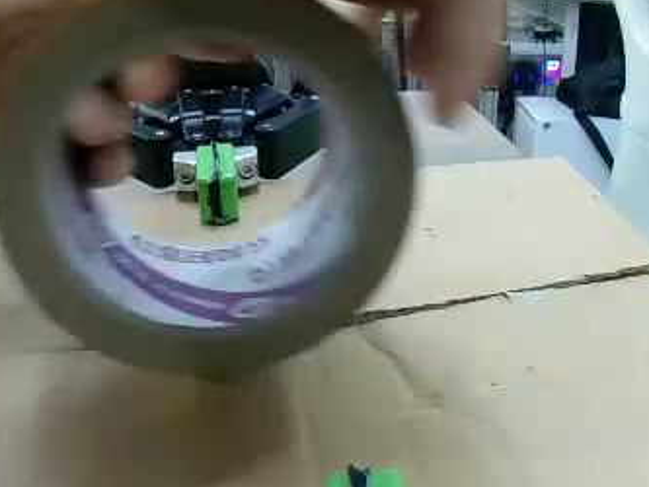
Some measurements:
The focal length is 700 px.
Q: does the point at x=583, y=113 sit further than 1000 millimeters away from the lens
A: Yes.
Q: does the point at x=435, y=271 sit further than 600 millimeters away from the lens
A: No.
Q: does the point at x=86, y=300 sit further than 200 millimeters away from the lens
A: No.
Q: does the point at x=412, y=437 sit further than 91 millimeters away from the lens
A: Yes.
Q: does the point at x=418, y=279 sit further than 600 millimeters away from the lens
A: No.
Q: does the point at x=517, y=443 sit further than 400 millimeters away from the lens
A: No.
